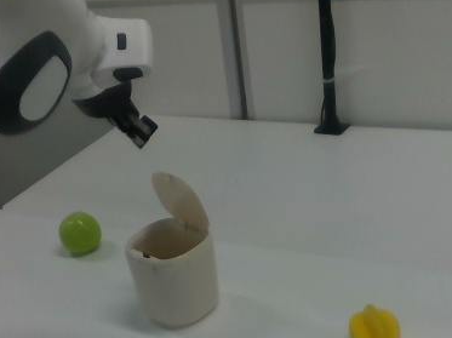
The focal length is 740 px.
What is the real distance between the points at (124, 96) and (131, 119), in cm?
3.8
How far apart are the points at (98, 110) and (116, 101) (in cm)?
2.5
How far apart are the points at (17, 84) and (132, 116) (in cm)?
22.6
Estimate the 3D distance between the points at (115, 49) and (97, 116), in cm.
10.6
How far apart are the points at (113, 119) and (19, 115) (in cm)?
21.1
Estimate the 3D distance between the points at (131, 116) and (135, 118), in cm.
0.5
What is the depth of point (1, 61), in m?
0.71
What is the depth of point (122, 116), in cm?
91.9
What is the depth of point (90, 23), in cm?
79.1
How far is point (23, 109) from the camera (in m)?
0.74
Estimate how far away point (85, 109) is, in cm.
89.6
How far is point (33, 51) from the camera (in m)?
0.73
